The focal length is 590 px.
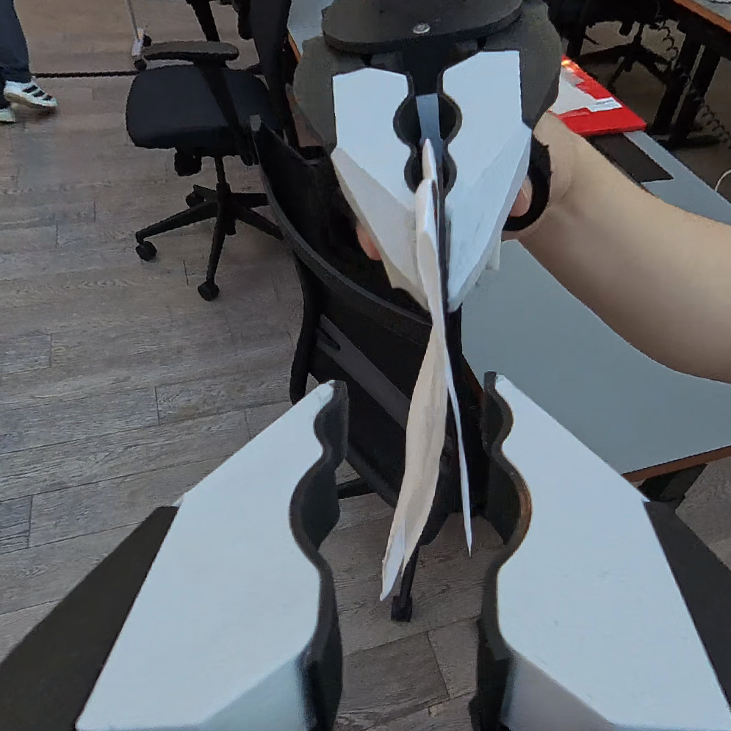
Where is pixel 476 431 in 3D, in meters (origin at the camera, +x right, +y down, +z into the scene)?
(0.179, 0.110, 0.892)

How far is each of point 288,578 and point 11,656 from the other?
3.3 centimetres

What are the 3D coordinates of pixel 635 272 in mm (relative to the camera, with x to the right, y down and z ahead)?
(161, -51, 341)

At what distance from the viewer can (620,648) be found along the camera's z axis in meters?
0.07

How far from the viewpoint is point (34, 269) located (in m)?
2.36

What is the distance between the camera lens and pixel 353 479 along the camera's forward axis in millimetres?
1569

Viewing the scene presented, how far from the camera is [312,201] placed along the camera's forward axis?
33.69 inches

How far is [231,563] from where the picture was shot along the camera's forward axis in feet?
0.27

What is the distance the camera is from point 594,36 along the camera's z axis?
4071 mm

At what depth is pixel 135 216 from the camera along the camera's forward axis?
8.655 ft

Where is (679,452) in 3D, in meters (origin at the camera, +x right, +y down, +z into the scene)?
(0.441, 0.125, 0.770)

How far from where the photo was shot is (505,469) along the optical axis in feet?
0.32

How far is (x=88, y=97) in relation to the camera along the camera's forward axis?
134.91 inches

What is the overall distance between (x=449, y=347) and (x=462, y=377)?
161 mm
